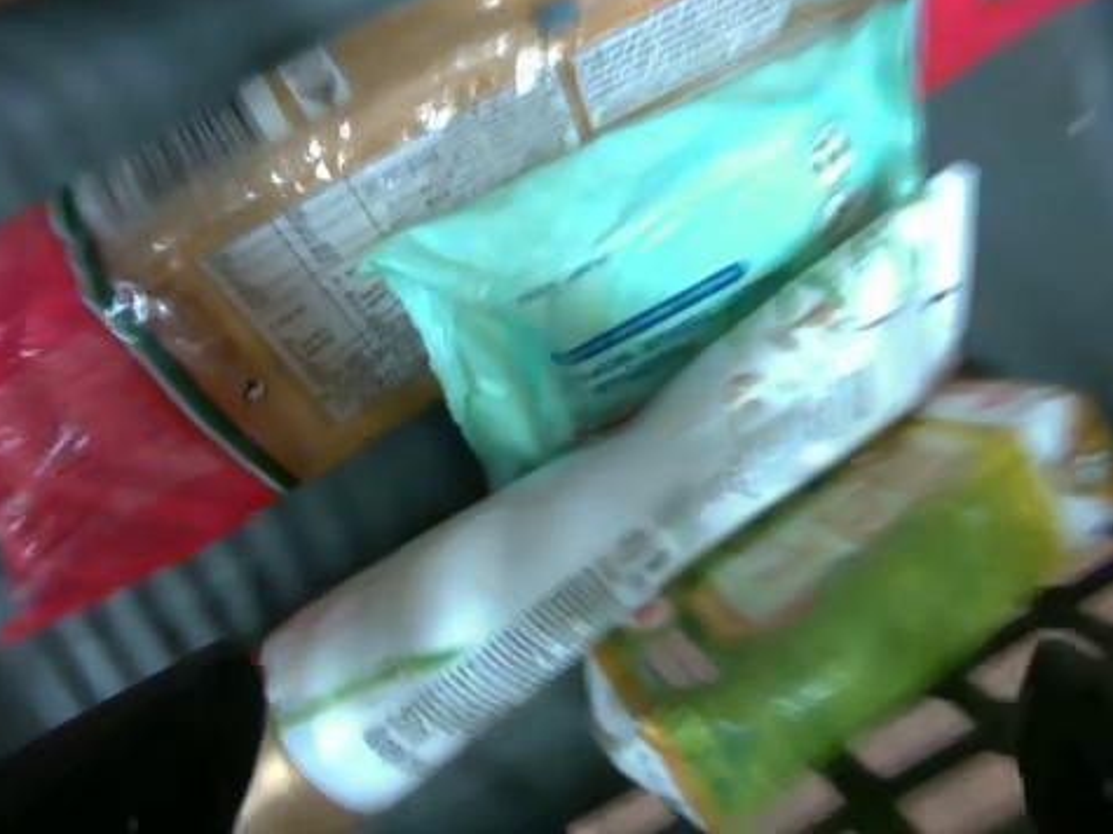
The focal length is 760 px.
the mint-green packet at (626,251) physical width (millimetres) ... 51
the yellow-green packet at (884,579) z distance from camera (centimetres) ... 17.5
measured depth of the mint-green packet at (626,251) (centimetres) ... 16.9
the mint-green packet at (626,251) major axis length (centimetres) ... 13.1
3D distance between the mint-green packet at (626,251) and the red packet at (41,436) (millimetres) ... 121
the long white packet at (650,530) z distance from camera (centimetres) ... 16.6
